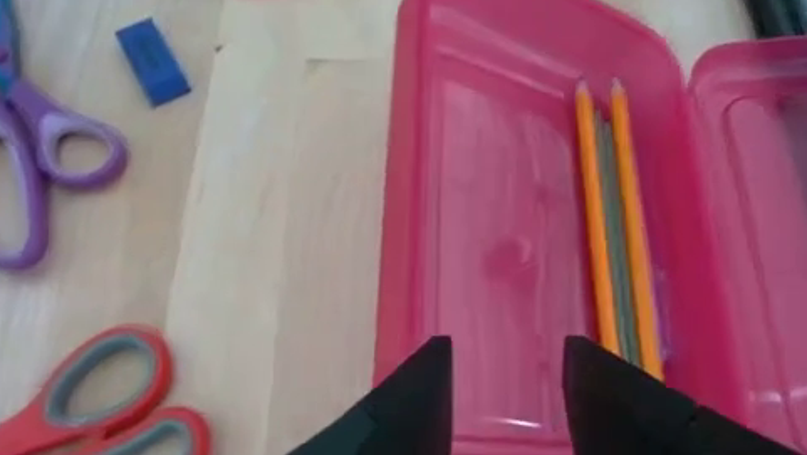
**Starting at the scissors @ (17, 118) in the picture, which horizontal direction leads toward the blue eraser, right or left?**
Right.

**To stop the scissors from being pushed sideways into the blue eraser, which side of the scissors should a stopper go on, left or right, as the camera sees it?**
Right.

